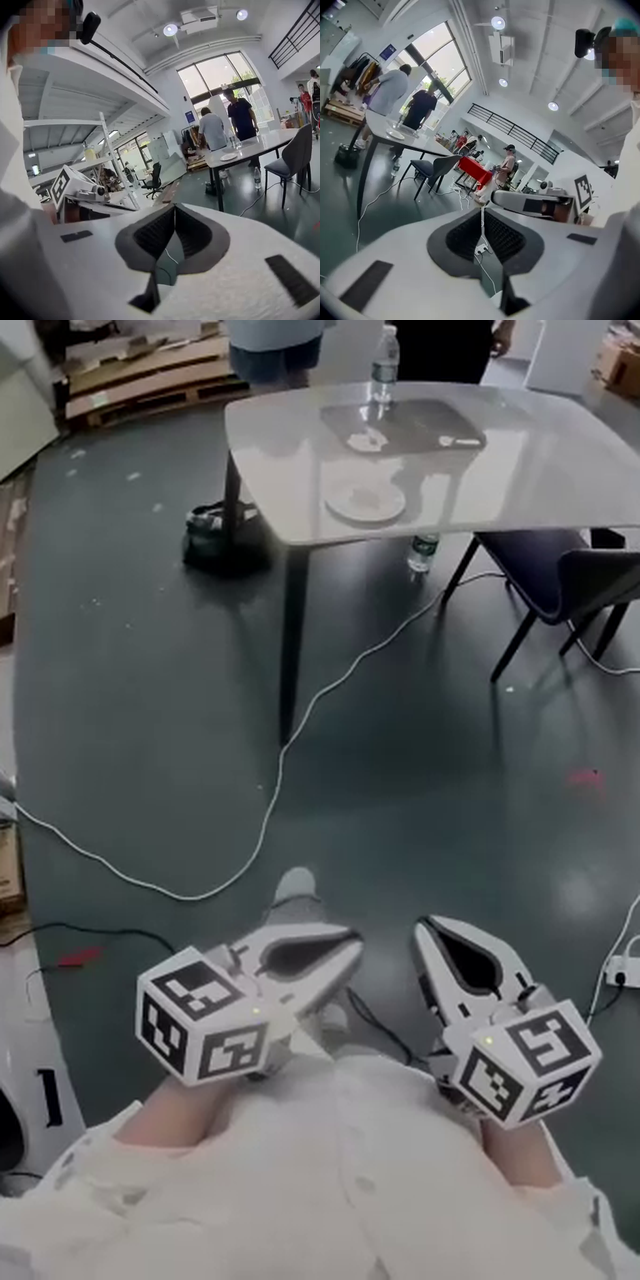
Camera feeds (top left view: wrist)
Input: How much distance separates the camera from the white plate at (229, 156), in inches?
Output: 26.5 inches
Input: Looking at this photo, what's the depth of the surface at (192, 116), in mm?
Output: 3463 millimetres
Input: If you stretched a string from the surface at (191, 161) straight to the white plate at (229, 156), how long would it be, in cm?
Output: 281.9 centimetres
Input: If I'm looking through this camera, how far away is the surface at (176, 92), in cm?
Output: 348.4 centimetres
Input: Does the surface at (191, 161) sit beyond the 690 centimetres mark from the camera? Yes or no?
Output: no
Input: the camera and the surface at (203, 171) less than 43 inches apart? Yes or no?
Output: no
